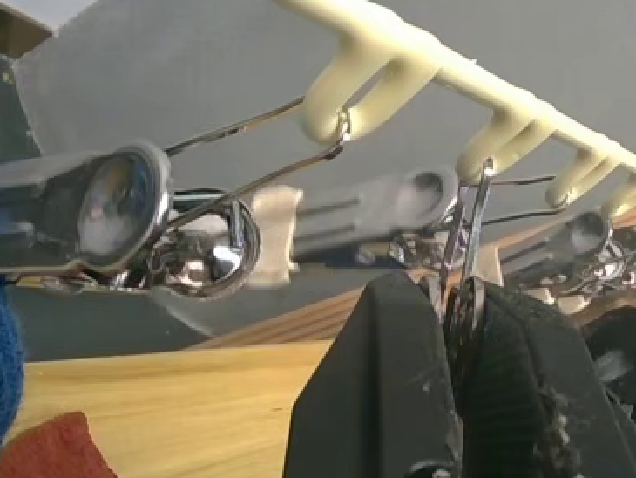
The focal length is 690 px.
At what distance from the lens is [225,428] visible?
0.380m

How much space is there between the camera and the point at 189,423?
36.7cm

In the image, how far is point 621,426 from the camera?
2.58 inches

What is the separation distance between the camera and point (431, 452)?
6.2cm

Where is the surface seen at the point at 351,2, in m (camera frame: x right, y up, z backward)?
(0.004, 0.028, -0.082)

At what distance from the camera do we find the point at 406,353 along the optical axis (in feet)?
0.237

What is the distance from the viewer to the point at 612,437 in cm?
6.3

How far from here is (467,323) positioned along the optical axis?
87 millimetres

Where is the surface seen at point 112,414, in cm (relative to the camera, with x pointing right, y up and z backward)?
(-10.0, -8.6, -34.1)

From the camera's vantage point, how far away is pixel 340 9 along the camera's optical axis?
0.082m

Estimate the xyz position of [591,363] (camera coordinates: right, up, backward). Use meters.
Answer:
(0.030, -0.014, -0.072)

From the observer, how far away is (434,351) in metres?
0.073

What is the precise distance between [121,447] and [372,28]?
29.4 centimetres
